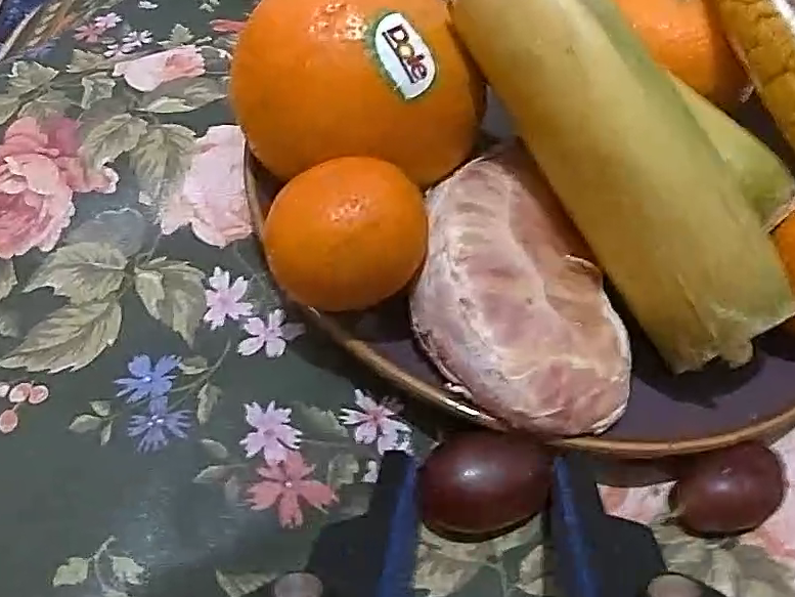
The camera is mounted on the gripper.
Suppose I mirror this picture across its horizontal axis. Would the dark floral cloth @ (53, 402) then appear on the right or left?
left
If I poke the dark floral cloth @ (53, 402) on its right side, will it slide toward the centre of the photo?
no
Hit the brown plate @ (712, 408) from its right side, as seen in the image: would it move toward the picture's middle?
yes
